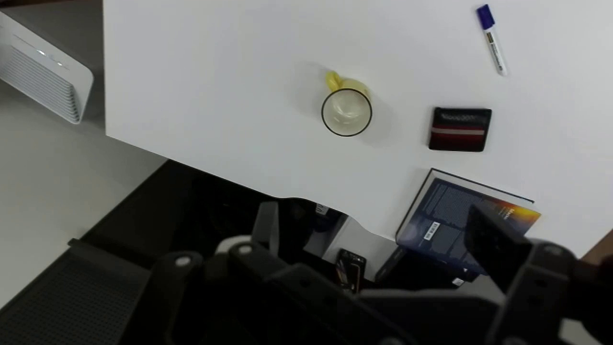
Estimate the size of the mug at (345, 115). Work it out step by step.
True size ≈ 11.4 cm
Edges: (343, 136), (351, 79)
Size in the image = √((351 - 343)² + (136 - 79)²) = 58 px
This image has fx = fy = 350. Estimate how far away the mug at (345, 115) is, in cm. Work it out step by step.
Depth = focal length · true size / size in the image = 350 · 11.4 / 58 = 68.8 cm
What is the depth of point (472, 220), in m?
0.16
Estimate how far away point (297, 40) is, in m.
0.70
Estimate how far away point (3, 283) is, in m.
0.81
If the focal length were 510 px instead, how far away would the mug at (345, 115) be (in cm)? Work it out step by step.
Depth = focal length · true size / size in the image = 510 · 11.4 / 58 = 100.2 cm
